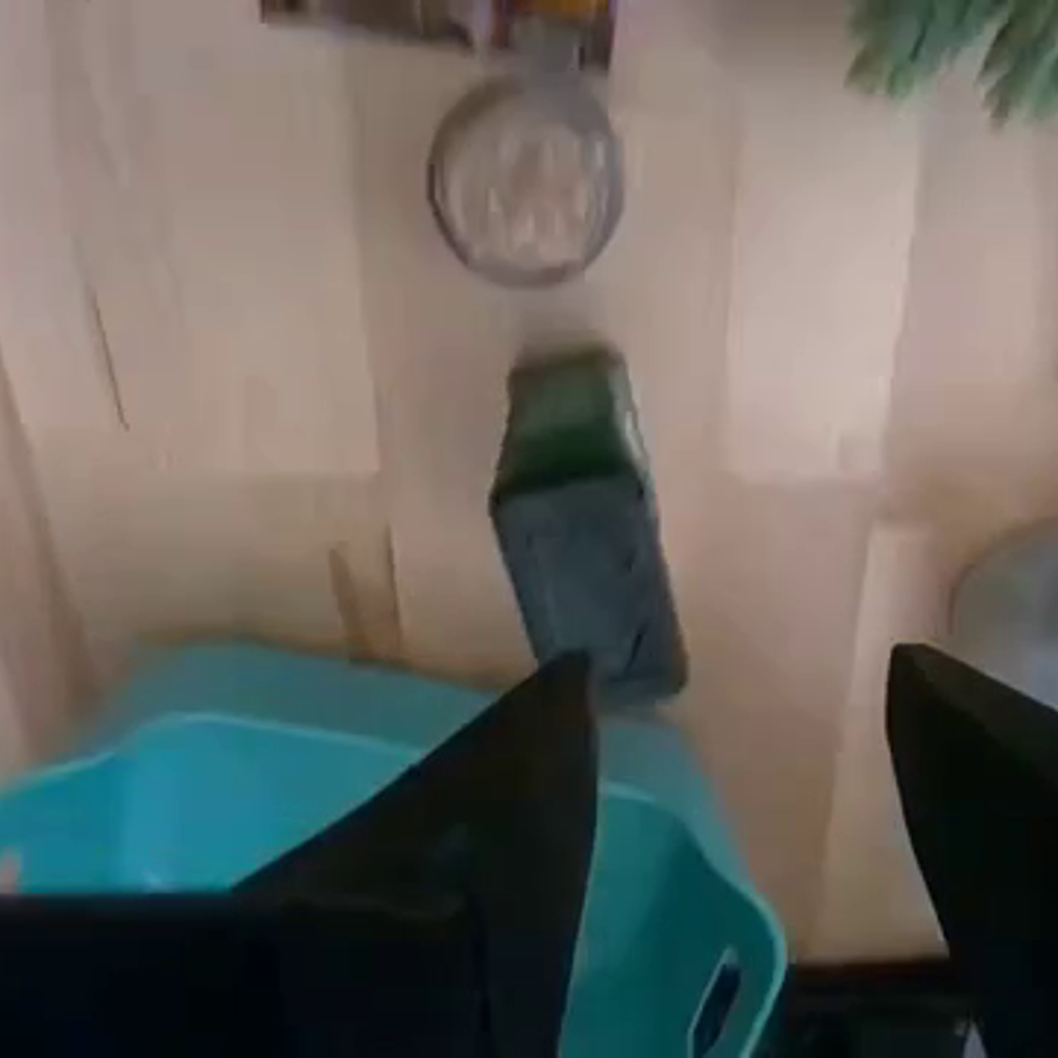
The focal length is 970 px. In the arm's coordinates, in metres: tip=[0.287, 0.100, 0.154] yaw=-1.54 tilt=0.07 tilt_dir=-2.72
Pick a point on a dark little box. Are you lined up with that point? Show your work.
Dark little box: at (589, 524)
Spot straight below the gripper: (672, 348)
Gap right in the image ≈ -0.020 m
Gap up in the image ≈ -0.014 m
Image right, in the arm's axes = (cos(yaw), sin(yaw)) = (cos(-1.54), sin(-1.54)) = (0.031, -1.000)
Image up, in the arm's axes = (-sin(yaw), cos(yaw)) = (1.000, 0.031)
Move = gap right × image right + gap up × image up = -0.020 × (0.031, -1.000) + (-0.014) × (1.000, 0.031) = (-0.015, 0.020) m
Goal = tip + move = (0.287, 0.100) + (-0.015, 0.020) = (0.272, 0.120) m
Distance to move = √((-0.015)² + 0.020²) = 0.025 m
Lined up (within 0.02 m)? 0.025 ≥ 0.02, so no
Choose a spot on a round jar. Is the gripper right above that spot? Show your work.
Round jar: at (524, 171)
Spot straight below the gripper: (672, 348)
Gap right in the image ≈ -0.032 m
Gap up in the image ≈ 0.049 m
Image right, in the arm's axes = (cos(yaw), sin(yaw)) = (cos(-1.54), sin(-1.54)) = (0.031, -1.000)
Image up, in the arm's axes = (-sin(yaw), cos(yaw)) = (1.000, 0.031)
Move = gap right × image right + gap up × image up = -0.032 × (0.031, -1.000) + 0.049 × (1.000, 0.031) = (0.048, 0.034) m
Goal = tip + move = (0.287, 0.100) + (0.048, 0.034) = (0.335, 0.134) m
Distance to move = √(0.048² + 0.034²) = 0.059 m
Lined up (within 0.02 m)? 0.059 ≥ 0.02, so no
